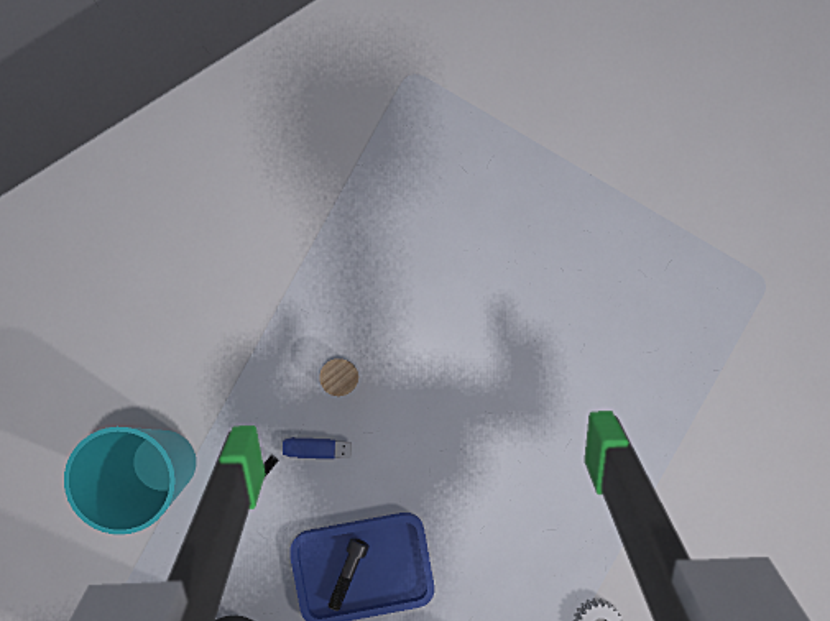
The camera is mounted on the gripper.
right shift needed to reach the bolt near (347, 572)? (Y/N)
N.
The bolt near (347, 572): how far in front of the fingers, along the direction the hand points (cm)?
About 20.6 cm, forward only.
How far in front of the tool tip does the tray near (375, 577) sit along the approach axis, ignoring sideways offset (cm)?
About 21.4 cm along the axis.
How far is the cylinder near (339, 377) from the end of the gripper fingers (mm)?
299 mm in a straight line.
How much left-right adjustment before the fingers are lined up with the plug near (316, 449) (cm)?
Roughly 7.2 cm left.
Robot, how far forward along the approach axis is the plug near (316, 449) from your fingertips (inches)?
9.9 in.
